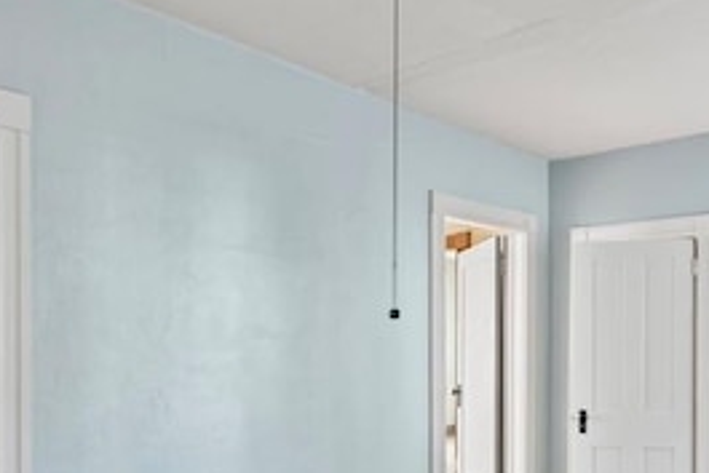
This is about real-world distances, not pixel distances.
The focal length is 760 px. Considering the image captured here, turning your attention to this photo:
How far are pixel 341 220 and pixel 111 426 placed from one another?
1.59 metres

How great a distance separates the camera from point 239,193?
11.7ft

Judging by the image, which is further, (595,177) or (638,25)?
(595,177)

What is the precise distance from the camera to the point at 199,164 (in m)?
3.43

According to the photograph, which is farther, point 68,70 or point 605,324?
point 605,324

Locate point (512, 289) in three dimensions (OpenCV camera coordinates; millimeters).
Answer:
(1137, 396, 5320)

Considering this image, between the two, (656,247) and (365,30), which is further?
(656,247)

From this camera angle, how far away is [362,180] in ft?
13.7

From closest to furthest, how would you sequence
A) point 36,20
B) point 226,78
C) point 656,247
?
1. point 36,20
2. point 226,78
3. point 656,247

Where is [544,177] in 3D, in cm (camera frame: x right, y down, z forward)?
(138, -40, 546)

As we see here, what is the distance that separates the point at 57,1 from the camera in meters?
3.06

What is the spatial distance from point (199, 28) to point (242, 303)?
1.21 m

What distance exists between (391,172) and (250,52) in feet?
3.48

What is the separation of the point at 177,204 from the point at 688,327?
3187mm

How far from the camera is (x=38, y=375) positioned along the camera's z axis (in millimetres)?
2827

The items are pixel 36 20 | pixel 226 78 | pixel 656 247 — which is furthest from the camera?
pixel 656 247

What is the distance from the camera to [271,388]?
11.8 ft

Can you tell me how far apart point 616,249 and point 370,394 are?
2.02 metres

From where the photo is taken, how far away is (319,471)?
374 centimetres

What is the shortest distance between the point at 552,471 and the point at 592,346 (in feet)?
3.36

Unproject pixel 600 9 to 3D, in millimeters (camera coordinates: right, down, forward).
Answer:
(1003, -900, 3124)

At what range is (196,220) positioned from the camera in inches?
133

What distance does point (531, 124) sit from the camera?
4.65 metres
